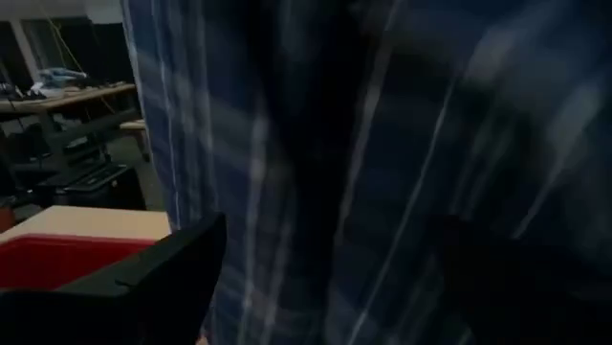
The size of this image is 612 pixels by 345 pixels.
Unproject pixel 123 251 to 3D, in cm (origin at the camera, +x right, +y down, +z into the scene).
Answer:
(-37.5, 15.4, 62.4)

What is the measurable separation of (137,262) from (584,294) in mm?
91

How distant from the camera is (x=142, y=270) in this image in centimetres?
6.4

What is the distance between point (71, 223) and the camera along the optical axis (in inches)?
40.49

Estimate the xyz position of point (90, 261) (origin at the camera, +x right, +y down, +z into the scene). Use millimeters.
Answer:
(-454, 178, 638)

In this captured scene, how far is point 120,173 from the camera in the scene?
226.0 cm

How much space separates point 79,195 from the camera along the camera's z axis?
6.608ft

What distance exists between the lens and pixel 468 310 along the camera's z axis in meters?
0.089

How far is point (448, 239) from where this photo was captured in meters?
0.098

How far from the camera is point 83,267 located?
64.4 cm

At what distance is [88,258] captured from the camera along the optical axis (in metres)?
0.637

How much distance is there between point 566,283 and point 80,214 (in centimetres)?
134.4

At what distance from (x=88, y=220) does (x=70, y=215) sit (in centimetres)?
11.0

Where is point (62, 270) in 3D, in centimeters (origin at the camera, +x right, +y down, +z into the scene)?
(-52.3, 20.2, 65.1)

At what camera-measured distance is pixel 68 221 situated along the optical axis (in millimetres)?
1036
